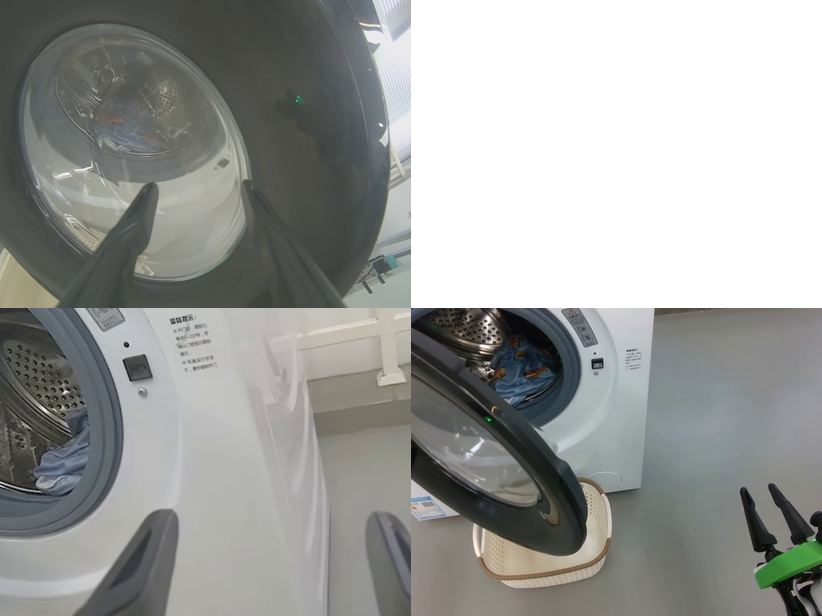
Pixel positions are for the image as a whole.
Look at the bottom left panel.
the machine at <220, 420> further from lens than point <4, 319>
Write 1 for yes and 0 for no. 0
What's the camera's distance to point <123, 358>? approximately 42.2 cm
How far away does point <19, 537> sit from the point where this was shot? approximately 56.9 cm
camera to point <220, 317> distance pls approximately 36.5 cm
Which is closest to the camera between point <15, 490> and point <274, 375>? point <274, 375>
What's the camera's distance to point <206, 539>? approximately 48.2 cm
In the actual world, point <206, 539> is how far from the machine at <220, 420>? approximately 13.5 cm
